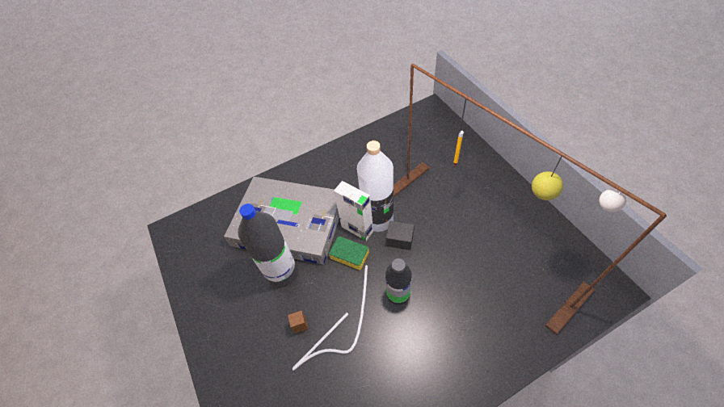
how far away is the bottle @ (377, 185) from the surface at (60, 404)
Give it in m. Digits only. -> 1.760
Between the sponge @ (349, 253) and the surface at (507, 77), which is nearer the lens? -> sponge @ (349, 253)
Compared with the surface at (82, 232), is the bottle @ (377, 185) closer to the camera? -> yes
what's the real distance the sponge @ (349, 253) to the surface at (507, 77)
Give it in m. Digits only. -> 2.112
Tell me the distance from the camera to the box @ (354, 210). Give it in m. Digits only. -> 1.026
Say the depth of the surface at (470, 269). Give it in m. Digits only. -> 1.057
